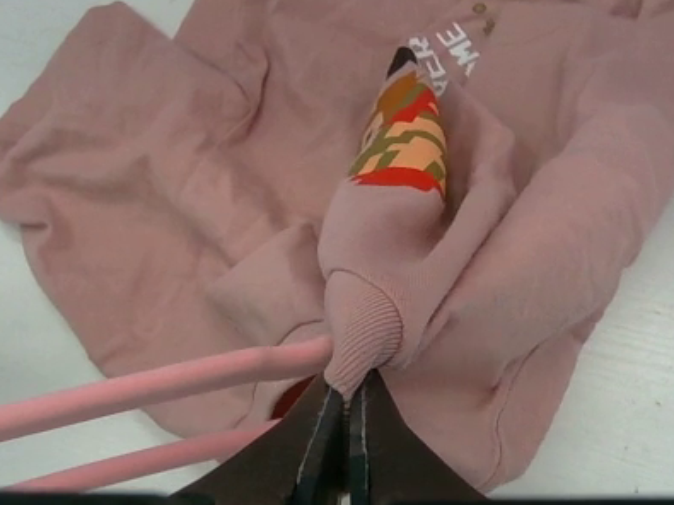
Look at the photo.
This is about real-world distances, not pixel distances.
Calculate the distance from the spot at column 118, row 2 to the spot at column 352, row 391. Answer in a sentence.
The segment joining the spot at column 118, row 2 and the spot at column 352, row 391 has a length of 40.3 cm.
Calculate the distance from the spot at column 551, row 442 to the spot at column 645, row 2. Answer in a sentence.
The segment joining the spot at column 551, row 442 and the spot at column 645, row 2 has a length of 23.9 cm.
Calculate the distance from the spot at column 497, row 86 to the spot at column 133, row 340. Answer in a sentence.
The segment joining the spot at column 497, row 86 and the spot at column 133, row 340 has a length of 24.9 cm.
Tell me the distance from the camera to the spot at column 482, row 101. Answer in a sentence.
From where the picture was taken, the spot at column 482, row 101 is about 34.5 cm away.
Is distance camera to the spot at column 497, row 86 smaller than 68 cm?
yes
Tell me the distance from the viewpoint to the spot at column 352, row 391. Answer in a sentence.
The camera is separated from the spot at column 352, row 391 by 12.4 cm.
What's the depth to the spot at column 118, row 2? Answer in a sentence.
The spot at column 118, row 2 is at a depth of 45.1 cm.
